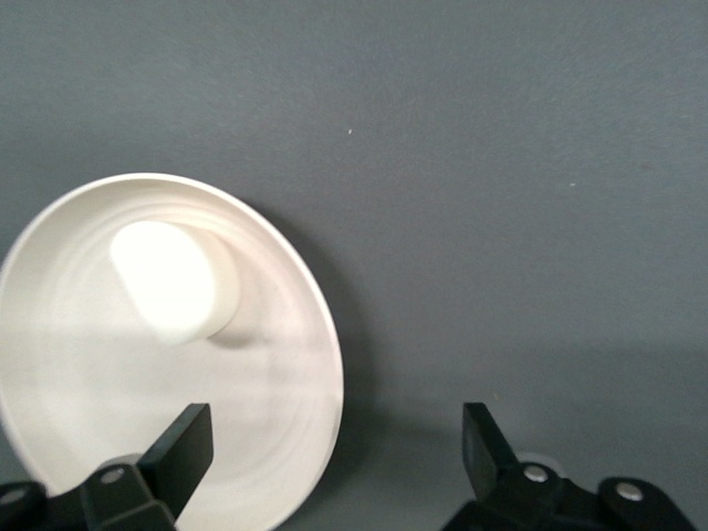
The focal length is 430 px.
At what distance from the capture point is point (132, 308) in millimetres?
238

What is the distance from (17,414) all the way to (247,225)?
6.41 inches

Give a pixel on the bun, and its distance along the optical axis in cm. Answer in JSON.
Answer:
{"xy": [172, 282], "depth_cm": 19.3}

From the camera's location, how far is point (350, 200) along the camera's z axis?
21.8 cm

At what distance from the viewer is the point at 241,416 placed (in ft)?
0.770

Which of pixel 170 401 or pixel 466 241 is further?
pixel 170 401

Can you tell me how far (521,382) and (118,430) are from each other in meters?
0.223

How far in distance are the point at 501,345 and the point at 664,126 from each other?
124mm

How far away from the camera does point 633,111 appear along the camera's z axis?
0.192 metres

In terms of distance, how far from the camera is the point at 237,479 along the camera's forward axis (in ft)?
0.764

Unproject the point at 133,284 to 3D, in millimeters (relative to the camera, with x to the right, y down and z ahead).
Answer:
(-101, 8, 193)

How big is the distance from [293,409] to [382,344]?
0.188ft

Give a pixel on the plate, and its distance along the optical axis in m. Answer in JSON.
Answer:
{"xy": [66, 420], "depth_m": 0.239}

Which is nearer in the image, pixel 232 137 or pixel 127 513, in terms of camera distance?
pixel 127 513

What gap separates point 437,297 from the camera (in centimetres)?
21.5

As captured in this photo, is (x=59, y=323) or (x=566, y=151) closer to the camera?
(x=566, y=151)

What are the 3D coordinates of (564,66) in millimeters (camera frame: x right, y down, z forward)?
(96, -92, 195)

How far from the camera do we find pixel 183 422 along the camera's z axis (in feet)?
0.446

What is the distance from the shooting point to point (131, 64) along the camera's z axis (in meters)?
0.230
